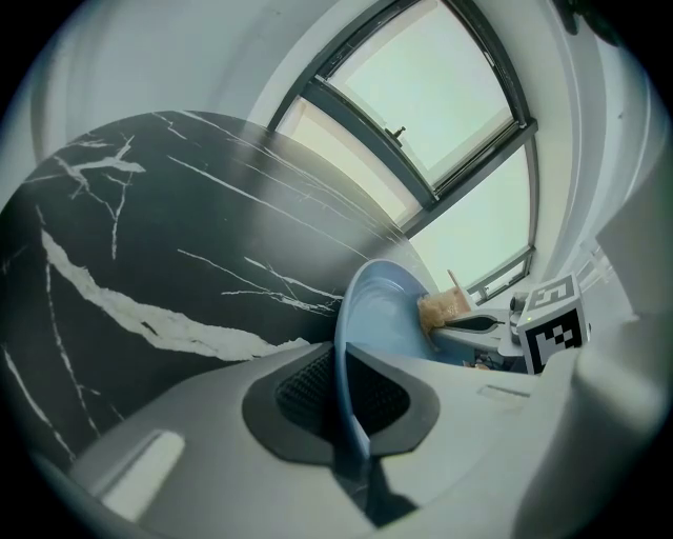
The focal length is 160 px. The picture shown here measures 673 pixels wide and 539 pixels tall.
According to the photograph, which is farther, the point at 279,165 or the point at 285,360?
the point at 279,165

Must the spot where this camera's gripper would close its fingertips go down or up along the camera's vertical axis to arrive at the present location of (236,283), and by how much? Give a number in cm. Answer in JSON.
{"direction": "up", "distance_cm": 4.2}

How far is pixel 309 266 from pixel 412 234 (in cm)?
97.0

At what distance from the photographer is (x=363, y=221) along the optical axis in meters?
0.33

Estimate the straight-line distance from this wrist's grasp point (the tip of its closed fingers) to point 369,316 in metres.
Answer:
0.05

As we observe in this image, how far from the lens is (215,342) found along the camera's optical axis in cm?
7.0

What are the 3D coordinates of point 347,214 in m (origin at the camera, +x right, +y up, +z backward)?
(0.022, 0.100, -0.293)

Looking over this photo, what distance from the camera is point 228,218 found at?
0.390ft

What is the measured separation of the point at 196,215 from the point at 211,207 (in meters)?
0.02

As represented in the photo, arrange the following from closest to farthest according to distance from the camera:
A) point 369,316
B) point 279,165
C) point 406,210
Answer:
point 369,316
point 279,165
point 406,210

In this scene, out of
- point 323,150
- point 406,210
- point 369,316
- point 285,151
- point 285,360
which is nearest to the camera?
point 285,360

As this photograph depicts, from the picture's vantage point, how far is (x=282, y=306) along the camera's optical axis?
0.11m

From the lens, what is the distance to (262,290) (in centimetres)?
10.7

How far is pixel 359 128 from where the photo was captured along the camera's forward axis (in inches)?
21.28

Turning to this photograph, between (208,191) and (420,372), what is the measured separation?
20.9 centimetres

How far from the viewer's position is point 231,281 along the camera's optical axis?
9.5 cm

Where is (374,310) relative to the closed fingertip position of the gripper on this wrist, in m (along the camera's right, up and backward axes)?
(0.031, 0.009, -0.045)

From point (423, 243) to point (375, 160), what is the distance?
28.56 inches

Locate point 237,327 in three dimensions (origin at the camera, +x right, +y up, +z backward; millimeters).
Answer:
(-59, -37, -82)

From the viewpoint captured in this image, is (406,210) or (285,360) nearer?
(285,360)

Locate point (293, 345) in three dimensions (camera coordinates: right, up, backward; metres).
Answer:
(-0.028, -0.054, -0.099)

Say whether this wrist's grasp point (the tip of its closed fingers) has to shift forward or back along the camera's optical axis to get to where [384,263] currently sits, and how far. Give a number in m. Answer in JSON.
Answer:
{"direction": "forward", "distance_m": 0.063}

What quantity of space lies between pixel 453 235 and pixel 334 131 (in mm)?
1109

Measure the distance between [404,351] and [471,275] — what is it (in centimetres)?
210.0

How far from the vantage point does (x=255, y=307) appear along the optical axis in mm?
96

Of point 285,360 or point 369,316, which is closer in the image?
point 285,360

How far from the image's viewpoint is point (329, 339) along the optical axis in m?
0.12
